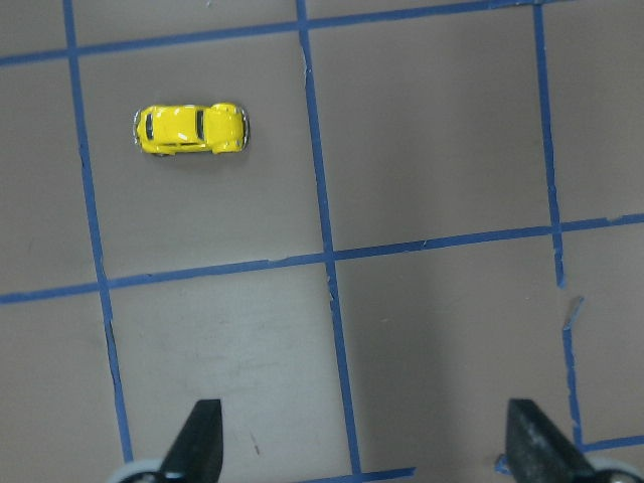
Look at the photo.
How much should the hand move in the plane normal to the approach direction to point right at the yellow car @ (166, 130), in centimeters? left 16.0, up 13.3
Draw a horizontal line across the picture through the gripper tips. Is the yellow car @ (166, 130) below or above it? above
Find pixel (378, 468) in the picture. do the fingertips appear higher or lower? higher
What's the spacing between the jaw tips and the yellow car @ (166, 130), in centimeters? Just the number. 35.5
